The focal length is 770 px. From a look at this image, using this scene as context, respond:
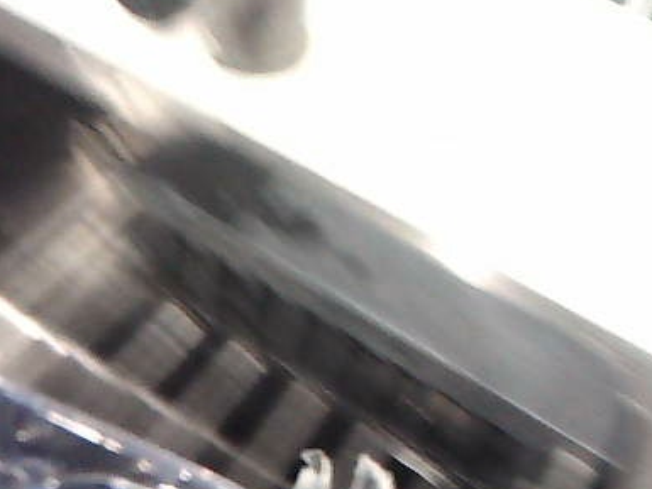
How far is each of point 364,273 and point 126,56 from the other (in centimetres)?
14.3

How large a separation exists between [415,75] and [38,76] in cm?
16.3

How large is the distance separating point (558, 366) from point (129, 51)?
217 millimetres

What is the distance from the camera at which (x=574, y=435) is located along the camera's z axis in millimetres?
254

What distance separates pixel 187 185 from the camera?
28.9 cm

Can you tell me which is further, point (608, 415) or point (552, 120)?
point (552, 120)

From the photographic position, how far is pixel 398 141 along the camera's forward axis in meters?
0.333

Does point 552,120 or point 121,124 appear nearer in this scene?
point 121,124

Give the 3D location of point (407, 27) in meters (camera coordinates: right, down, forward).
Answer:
(0.040, -0.108, 0.375)

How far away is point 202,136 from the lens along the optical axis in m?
0.307

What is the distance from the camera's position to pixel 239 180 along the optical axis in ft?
0.969

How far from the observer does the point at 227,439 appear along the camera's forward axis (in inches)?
12.24

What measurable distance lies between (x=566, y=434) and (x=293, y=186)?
13.3cm

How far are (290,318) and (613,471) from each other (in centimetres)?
12.6

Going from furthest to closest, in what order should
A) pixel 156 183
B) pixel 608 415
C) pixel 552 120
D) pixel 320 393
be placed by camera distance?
pixel 552 120
pixel 320 393
pixel 156 183
pixel 608 415

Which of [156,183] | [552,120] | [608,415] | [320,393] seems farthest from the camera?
[552,120]

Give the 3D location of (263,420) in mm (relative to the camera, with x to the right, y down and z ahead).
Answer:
(-24, 69, 317)

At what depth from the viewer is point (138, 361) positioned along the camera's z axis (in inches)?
12.64

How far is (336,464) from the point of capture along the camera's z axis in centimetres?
31.0

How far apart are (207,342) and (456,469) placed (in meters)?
0.112

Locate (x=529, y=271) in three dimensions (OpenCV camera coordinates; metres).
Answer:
(0.081, 0.011, 0.301)

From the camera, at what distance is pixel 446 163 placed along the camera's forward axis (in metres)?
0.330

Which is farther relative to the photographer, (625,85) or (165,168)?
(625,85)
